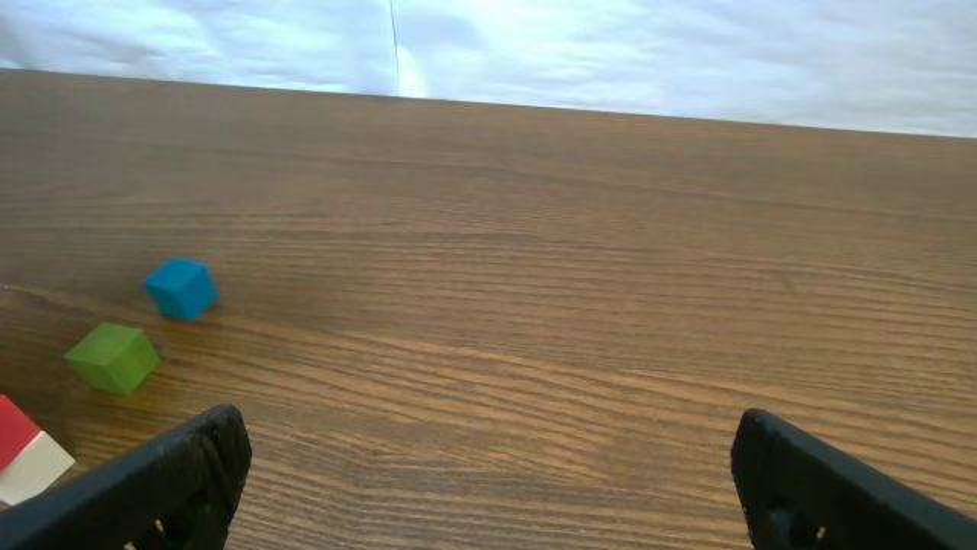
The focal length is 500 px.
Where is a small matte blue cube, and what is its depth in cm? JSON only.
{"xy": [180, 287], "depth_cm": 30.3}
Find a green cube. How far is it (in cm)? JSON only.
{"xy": [113, 358], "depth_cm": 26.0}
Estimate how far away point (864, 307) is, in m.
0.326
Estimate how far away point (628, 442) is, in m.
0.252
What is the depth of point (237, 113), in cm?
56.6
